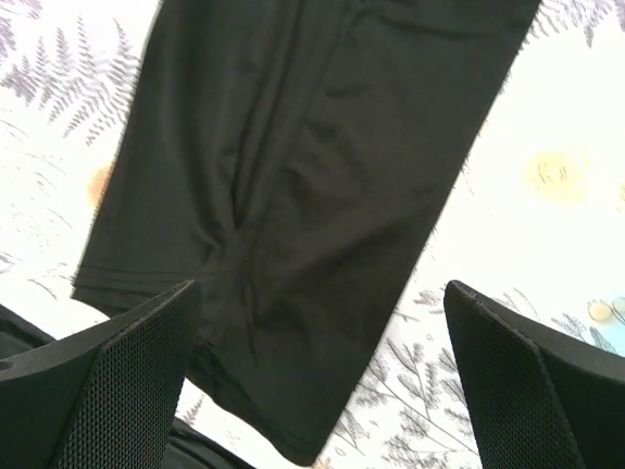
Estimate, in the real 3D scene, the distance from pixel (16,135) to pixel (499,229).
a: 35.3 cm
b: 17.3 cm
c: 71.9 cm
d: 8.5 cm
a

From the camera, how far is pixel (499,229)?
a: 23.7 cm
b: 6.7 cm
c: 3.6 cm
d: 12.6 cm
a

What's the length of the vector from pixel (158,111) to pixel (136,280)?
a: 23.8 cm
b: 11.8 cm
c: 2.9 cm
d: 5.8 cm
b

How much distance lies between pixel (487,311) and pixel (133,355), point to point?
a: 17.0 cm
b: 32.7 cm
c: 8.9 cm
c

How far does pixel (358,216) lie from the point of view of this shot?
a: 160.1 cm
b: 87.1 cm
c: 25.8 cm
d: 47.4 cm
c

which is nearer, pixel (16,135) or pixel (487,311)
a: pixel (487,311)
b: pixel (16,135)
a

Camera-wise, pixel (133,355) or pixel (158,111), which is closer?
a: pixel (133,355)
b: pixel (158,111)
a

